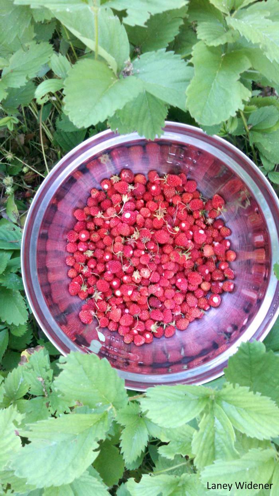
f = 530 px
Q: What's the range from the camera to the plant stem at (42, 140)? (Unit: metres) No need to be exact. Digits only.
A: 0.55
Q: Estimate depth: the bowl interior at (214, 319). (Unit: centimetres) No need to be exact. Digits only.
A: 52
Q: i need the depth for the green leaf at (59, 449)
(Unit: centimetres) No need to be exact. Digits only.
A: 34
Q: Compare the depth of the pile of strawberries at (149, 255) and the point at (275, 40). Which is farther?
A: pile of strawberries at (149, 255)
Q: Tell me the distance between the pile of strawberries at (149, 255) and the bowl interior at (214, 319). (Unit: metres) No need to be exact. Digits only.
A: 0.09
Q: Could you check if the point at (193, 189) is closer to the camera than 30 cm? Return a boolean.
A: false
